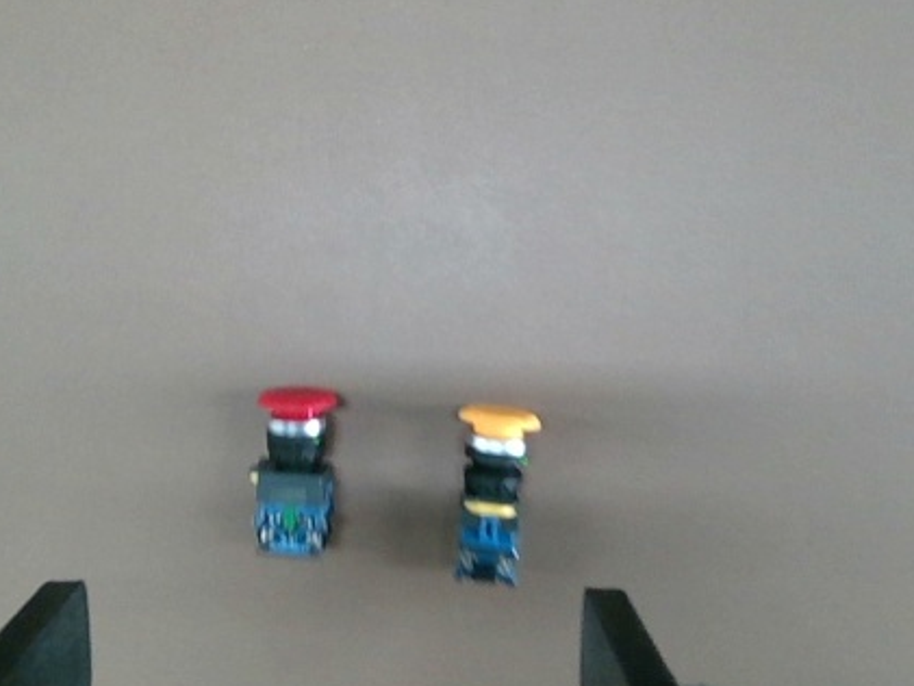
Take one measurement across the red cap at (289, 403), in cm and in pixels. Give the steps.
Actual span ≈ 3.7 cm
Opposite edges: (261, 403), (337, 403)
Apparent span = 337 − 261 = 76 px
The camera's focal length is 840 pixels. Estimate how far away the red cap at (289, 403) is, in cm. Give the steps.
Depth = focal length × actual span ÷ apparent span = 840 × 3.7 ÷ 76 = 40.9 cm
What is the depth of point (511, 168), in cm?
42.0
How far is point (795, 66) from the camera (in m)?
0.41
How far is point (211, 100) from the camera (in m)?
0.43
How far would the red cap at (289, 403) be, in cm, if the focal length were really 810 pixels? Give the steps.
Depth = focal length × actual span ÷ apparent span = 810 × 3.7 ÷ 76 = 39.4 cm
